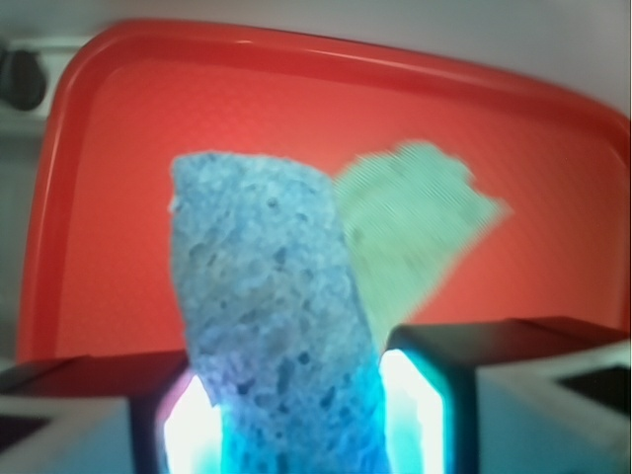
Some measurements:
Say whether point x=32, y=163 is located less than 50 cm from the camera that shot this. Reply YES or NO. YES
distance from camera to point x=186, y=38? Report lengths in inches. 7.4 in
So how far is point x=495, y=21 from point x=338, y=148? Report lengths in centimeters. 10.5 cm
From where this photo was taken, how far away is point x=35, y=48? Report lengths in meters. 0.199 m
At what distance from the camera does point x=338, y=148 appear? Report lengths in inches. 7.7 in
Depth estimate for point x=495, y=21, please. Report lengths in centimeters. 15.6 cm
